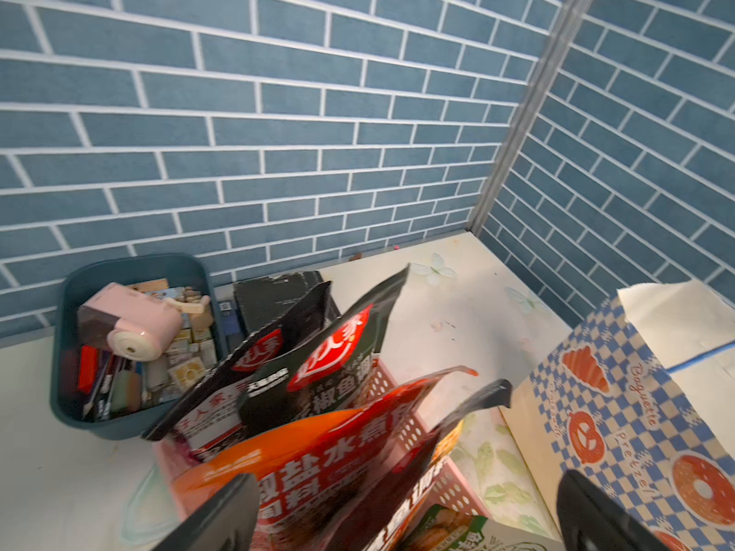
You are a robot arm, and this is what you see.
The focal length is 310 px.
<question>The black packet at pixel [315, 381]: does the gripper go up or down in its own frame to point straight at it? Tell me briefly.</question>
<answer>You'd move down.</answer>
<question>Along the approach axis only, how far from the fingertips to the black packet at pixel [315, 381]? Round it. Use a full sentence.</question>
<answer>In the gripper's forward direction, the gap from the tips to the black packet at pixel [315, 381] measures 0.14m.</answer>
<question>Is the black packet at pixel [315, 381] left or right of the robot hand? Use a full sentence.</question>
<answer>For alignment with the black packet at pixel [315, 381], the direction of travel is left.</answer>
